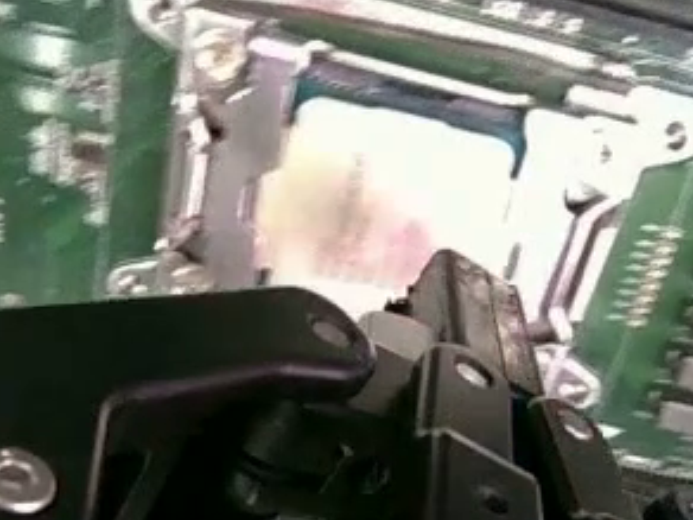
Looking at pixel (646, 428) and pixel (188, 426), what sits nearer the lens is pixel (188, 426).
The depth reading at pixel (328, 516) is 4in.
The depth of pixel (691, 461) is 8in.
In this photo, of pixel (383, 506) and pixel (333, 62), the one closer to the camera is pixel (383, 506).
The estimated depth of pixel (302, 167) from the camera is 7in.
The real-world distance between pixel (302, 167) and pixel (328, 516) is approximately 3in.
